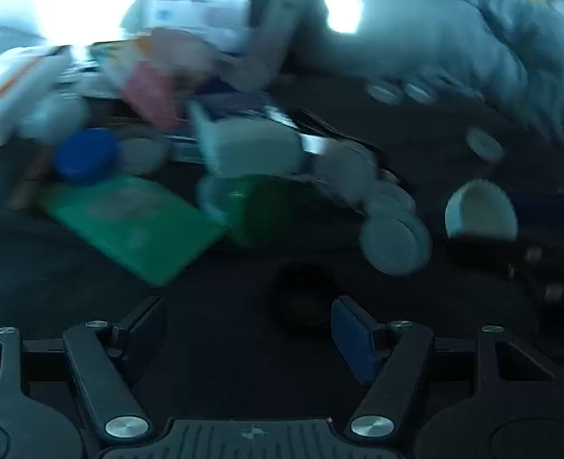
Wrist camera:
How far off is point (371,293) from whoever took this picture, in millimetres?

219

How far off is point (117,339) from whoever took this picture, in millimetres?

91

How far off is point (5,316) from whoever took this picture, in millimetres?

150

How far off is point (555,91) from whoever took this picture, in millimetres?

443

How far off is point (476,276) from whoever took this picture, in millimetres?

242

